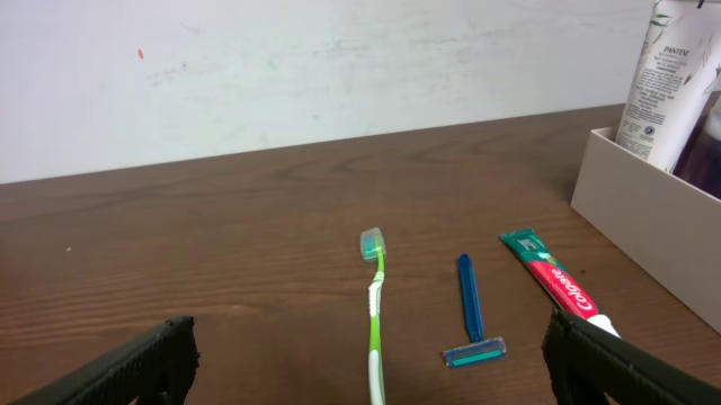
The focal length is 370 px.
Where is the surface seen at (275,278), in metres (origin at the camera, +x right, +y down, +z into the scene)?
(-0.085, 0.073, 0.354)

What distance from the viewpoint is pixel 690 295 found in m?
0.282

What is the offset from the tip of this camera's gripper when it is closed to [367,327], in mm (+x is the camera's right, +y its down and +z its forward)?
(5, 68, 202)

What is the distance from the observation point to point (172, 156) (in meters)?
0.596

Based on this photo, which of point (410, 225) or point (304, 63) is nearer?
point (410, 225)

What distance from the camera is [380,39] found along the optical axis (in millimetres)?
542

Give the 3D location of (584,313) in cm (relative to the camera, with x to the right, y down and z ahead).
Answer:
(16.3, 8.1, 26.7)

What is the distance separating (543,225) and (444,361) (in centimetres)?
20.1

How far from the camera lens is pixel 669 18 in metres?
0.285

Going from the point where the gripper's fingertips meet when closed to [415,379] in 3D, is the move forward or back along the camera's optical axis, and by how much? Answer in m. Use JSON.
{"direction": "forward", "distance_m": 0.162}

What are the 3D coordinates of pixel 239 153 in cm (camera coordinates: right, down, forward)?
(-20.6, -8.3, 60.8)

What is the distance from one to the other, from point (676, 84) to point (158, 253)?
50.9cm

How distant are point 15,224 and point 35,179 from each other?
14.5 cm

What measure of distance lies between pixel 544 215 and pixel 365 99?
1.068 ft

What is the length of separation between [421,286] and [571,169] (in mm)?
294

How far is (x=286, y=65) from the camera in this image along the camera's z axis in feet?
1.781

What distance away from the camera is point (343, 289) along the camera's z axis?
1.095 ft

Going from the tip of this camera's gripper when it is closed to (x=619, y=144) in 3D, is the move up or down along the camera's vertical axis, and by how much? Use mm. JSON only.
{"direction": "up", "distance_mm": 89}

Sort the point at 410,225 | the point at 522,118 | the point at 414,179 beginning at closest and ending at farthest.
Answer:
the point at 410,225 < the point at 414,179 < the point at 522,118

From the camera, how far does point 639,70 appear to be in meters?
0.314

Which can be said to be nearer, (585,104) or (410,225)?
(410,225)

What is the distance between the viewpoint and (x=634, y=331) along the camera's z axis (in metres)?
0.274

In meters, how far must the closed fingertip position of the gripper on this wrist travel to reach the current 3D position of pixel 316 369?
0.199

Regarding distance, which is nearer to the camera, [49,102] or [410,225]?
[410,225]

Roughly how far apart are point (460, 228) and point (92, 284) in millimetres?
384

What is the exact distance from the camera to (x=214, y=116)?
569mm

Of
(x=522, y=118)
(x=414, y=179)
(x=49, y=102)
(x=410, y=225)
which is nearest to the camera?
(x=410, y=225)
